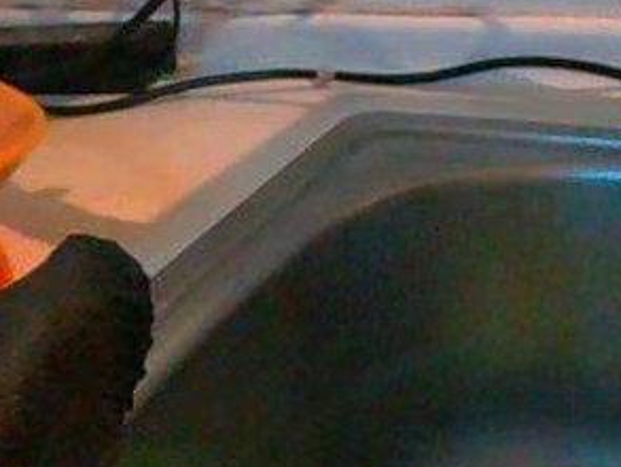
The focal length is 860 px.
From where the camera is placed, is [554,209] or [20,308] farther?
[554,209]

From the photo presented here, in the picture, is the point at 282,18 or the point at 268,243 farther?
the point at 282,18

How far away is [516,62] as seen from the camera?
1.475 ft

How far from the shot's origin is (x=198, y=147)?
1.409 ft

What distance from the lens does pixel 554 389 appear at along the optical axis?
15.93 inches

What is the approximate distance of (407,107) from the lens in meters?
0.446

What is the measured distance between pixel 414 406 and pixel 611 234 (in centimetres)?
11.9

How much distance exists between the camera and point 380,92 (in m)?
0.473

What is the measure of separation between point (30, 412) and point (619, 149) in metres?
0.352

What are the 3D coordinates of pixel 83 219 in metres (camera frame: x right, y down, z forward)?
(-0.093, -0.006, 0.362)

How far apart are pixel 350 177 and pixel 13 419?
1.052 feet

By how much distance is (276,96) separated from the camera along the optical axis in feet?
1.587

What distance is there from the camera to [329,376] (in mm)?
350

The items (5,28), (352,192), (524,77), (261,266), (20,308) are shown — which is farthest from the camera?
(5,28)

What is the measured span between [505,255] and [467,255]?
18 mm

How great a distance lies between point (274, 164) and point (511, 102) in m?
0.130

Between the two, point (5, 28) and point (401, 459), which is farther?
point (5, 28)

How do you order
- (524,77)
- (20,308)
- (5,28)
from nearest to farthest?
(20,308)
(524,77)
(5,28)

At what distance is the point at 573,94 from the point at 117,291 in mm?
385

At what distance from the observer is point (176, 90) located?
0.499m

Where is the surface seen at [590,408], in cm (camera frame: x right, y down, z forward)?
(13.5, 8.4, 40.4)

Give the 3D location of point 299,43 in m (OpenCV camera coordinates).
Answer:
(-0.005, -0.112, 0.502)

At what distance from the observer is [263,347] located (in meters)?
0.313
